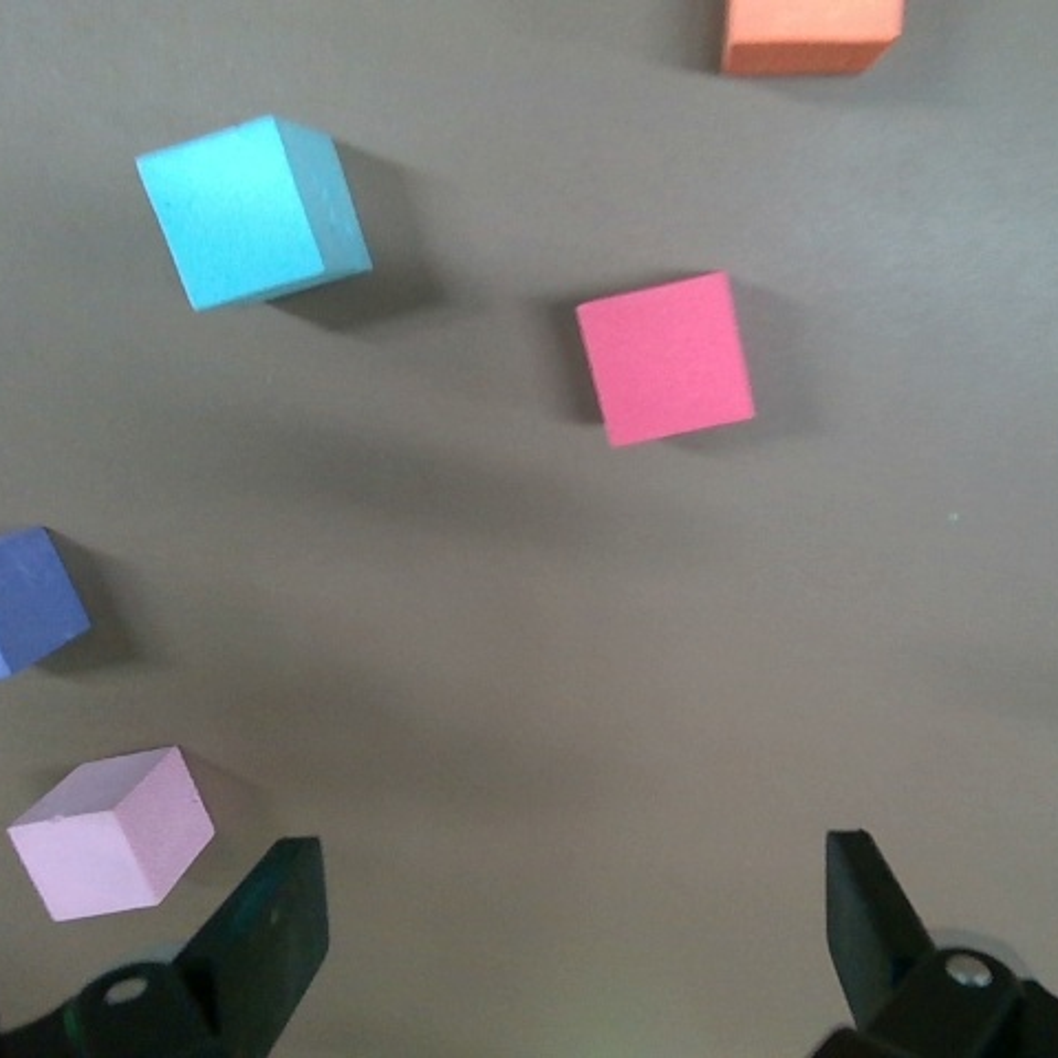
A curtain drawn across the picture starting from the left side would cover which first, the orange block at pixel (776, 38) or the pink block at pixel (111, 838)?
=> The pink block
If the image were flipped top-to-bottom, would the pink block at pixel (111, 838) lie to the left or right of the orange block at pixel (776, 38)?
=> Left
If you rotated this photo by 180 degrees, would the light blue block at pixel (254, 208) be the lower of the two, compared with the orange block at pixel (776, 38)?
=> No
